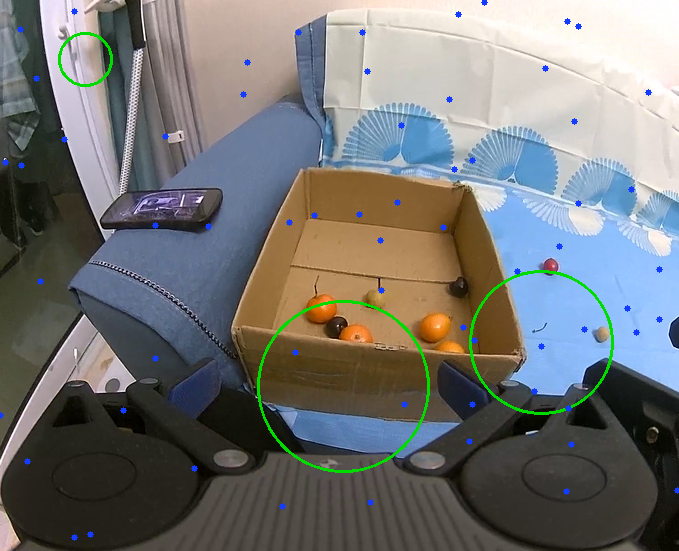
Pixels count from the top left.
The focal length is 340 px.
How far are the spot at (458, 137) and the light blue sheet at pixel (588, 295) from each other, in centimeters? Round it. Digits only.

46

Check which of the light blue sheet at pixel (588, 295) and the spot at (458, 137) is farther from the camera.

spot at (458, 137)

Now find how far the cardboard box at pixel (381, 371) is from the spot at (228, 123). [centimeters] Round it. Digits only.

102

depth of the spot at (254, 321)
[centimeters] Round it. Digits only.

35

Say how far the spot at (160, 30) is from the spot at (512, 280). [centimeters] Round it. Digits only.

107

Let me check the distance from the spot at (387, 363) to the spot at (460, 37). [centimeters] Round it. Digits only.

73

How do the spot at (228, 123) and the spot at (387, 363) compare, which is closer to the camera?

spot at (387, 363)

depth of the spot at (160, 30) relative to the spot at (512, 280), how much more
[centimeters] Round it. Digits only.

12

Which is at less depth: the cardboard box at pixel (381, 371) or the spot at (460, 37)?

cardboard box at pixel (381, 371)

